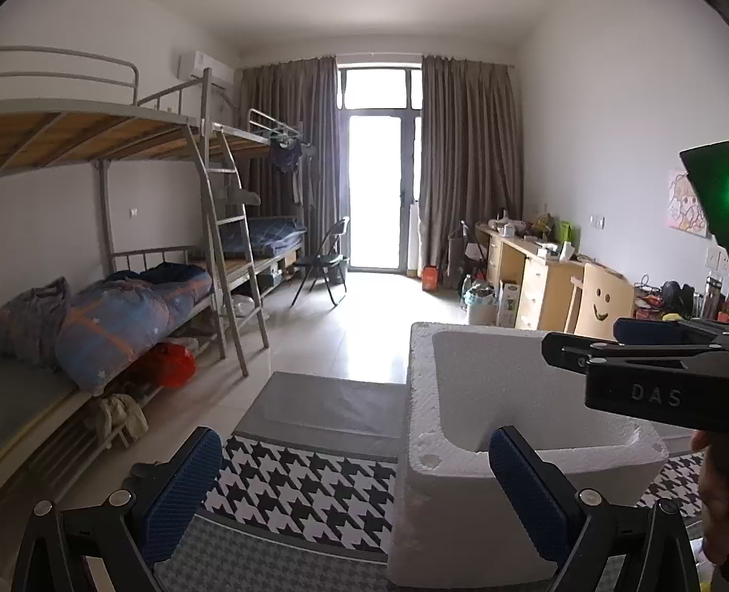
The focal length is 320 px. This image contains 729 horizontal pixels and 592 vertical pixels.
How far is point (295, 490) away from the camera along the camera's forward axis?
0.281m

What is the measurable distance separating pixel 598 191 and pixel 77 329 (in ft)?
9.631

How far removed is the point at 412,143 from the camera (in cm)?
349.8

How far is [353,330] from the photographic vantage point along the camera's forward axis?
2440mm

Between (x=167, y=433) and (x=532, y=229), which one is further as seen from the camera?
(x=532, y=229)

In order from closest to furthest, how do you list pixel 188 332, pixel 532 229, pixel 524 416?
pixel 524 416 < pixel 188 332 < pixel 532 229

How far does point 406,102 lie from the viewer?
132.45 inches

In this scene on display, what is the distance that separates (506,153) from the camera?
321.9 centimetres

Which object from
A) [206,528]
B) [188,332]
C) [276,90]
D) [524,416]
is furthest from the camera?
[276,90]

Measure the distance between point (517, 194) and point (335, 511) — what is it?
3823mm

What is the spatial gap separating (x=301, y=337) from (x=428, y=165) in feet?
7.875

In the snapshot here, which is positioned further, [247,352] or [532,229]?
[532,229]

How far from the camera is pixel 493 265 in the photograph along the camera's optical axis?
2.666 meters

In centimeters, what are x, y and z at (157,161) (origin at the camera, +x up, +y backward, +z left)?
(127.9, -229.7, 181.9)

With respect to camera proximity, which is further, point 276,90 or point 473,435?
point 276,90

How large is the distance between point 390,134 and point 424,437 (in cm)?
392.2

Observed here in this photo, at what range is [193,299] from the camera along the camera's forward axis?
5.071 ft

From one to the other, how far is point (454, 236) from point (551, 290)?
166.9cm

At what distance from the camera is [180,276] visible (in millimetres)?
1599

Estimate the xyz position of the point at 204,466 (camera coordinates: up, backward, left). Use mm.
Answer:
(-52, -82, 50)

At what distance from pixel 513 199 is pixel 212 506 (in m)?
3.863

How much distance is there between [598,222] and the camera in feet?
5.889

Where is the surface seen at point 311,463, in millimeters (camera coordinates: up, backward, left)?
(-184, -321, 58)
